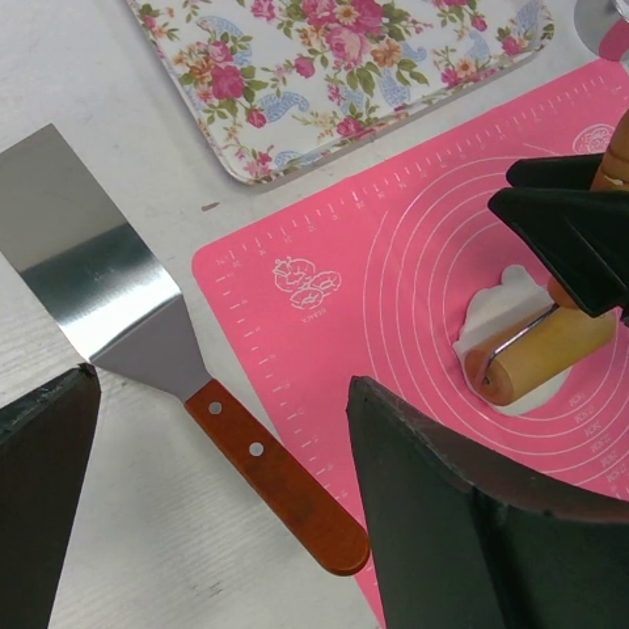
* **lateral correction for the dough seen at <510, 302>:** right
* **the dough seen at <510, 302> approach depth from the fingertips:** 18.4 cm
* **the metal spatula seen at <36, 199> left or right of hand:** left
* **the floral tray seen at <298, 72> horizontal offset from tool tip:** right 4.2 cm
